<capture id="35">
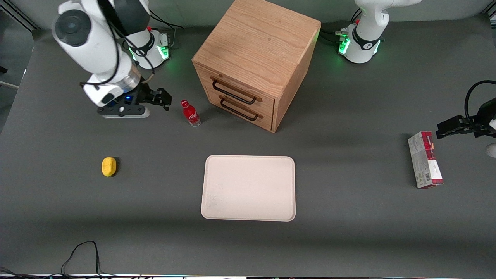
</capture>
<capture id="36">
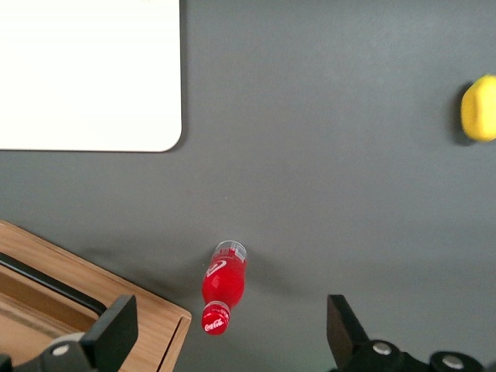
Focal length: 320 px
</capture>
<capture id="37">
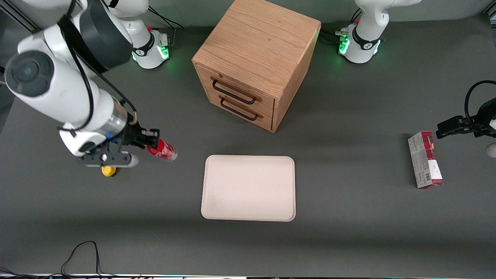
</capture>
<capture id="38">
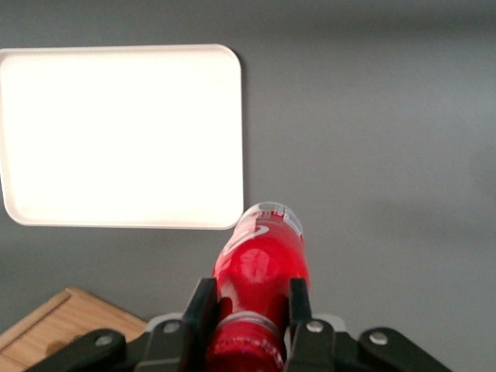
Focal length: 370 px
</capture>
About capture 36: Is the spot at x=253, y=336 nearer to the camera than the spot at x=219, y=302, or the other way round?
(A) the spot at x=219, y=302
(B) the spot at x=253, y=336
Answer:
A
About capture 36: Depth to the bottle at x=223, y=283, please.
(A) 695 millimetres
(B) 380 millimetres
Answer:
B
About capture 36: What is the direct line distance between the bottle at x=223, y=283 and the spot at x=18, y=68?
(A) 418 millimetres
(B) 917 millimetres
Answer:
A
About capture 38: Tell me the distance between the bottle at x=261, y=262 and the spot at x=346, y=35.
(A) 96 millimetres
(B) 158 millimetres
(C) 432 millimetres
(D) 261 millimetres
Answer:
C
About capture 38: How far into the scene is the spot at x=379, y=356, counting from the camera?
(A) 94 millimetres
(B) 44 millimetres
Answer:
A
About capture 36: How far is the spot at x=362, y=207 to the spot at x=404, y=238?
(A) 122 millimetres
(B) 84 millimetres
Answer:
B
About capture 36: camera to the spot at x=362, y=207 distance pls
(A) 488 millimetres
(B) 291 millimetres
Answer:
A
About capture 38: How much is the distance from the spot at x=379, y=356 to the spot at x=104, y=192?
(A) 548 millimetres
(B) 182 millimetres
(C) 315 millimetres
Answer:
A
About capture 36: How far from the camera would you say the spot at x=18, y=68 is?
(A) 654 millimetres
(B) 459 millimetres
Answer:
B
